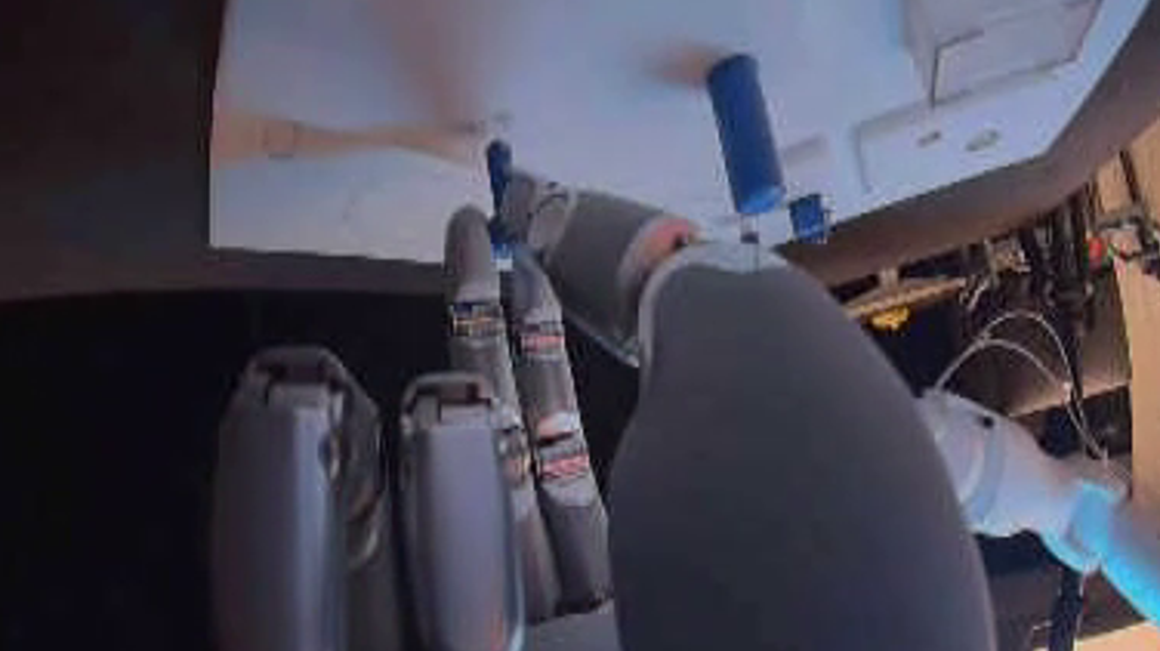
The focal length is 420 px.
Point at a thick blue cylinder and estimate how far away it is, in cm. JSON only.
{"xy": [745, 121], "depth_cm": 11.2}
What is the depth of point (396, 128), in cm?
12.1
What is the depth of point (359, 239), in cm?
17.7
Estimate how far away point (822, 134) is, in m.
0.18
